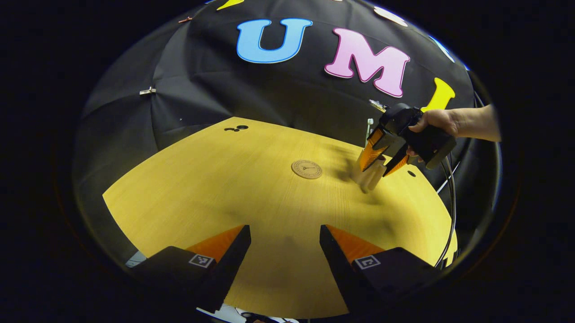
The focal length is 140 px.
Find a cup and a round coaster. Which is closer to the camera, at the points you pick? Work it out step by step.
Cup: at (374, 175), depth ≈ 30.9 cm
Round coaster: at (307, 169), depth ≈ 39.9 cm
Compare the depths: 30.9 < 39.9
Closer to the camera: cup
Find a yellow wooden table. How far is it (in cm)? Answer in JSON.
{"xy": [224, 188], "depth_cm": 28.2}
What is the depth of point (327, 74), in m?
0.450
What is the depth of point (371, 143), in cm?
26.2
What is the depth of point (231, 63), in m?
0.453
